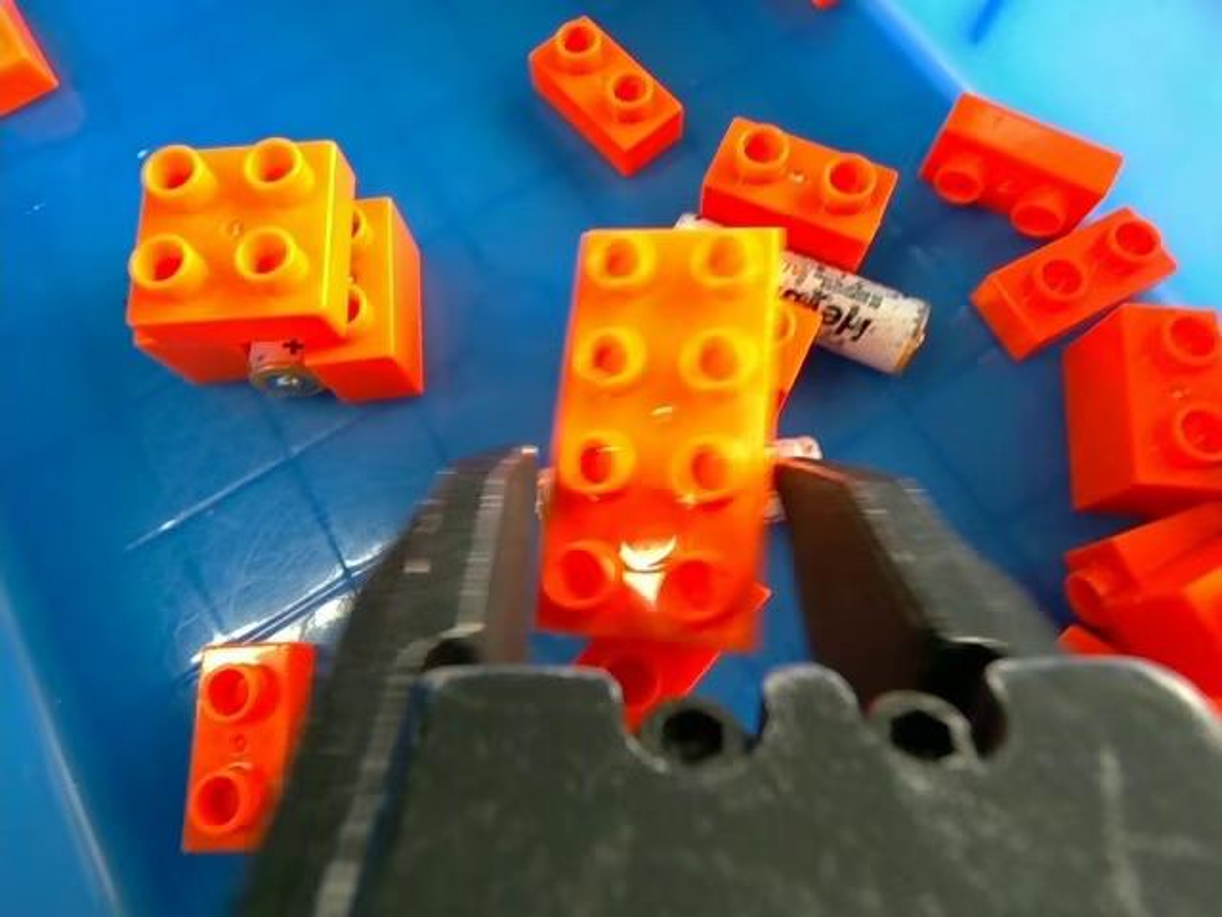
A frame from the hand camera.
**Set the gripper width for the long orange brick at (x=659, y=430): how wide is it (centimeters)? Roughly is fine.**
The long orange brick at (x=659, y=430): about 3cm.

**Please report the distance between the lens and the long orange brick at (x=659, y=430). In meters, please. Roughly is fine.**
0.11m from the camera.

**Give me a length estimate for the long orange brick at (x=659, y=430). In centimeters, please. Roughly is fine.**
It's about 6cm long.

